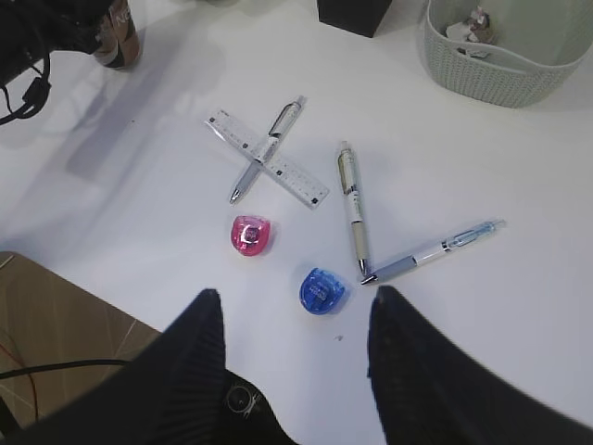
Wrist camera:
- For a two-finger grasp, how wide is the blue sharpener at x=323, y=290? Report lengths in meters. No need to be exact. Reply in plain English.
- To grasp the blue sharpener at x=323, y=290, the gripper must open about 0.04 meters.
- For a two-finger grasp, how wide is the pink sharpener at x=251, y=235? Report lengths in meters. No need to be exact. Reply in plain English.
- To grasp the pink sharpener at x=251, y=235, the gripper must open about 0.04 meters.
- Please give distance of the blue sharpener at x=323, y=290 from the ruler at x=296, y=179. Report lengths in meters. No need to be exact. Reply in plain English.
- The ruler at x=296, y=179 lies at a distance from the blue sharpener at x=323, y=290 of about 0.13 meters.
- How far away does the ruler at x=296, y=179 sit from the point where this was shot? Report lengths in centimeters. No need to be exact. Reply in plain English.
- The distance between the lens and the ruler at x=296, y=179 is 49 centimeters.
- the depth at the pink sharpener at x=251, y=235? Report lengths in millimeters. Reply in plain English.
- From where the picture was taken, the pink sharpener at x=251, y=235 is about 460 millimeters away.
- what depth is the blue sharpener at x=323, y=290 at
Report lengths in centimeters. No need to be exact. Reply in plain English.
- The range from the camera to the blue sharpener at x=323, y=290 is 43 centimeters.
